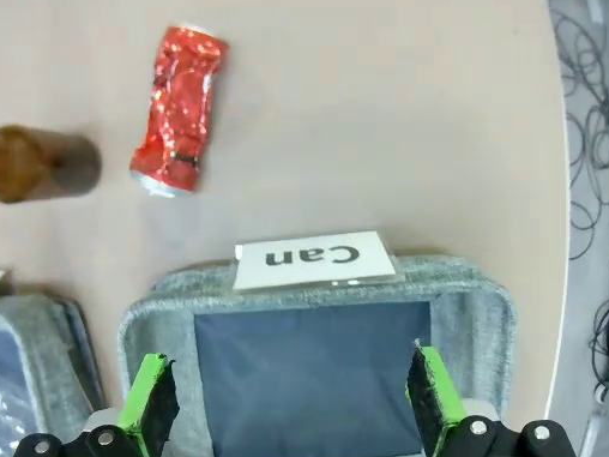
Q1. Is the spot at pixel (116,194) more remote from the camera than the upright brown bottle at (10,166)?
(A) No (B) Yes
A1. B

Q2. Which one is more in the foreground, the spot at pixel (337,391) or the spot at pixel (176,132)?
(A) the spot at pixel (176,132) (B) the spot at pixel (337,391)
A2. A

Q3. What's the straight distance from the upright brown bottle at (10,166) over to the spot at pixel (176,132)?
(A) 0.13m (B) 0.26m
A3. A

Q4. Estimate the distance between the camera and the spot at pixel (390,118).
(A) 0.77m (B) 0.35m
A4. B

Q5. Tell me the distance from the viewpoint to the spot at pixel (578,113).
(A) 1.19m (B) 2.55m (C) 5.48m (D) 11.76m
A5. A

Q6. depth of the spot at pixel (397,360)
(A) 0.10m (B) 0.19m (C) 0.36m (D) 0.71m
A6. C

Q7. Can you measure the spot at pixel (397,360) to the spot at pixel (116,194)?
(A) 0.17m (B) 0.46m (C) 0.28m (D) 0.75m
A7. C

